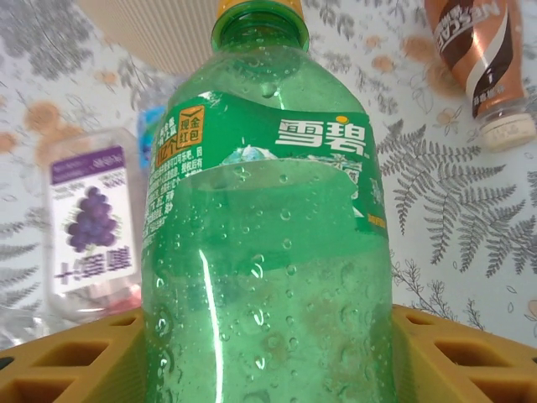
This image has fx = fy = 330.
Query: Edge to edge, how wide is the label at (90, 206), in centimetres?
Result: The label at (90, 206): about 5.3 centimetres.
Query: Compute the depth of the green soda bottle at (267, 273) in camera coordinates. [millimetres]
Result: 59 millimetres.
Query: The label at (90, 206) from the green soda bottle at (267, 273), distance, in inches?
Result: Best guess: 7.8 inches.
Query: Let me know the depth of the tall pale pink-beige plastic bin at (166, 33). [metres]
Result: The tall pale pink-beige plastic bin at (166, 33) sits about 0.257 metres away.
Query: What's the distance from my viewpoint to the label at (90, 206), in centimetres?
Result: Depth: 21.7 centimetres.
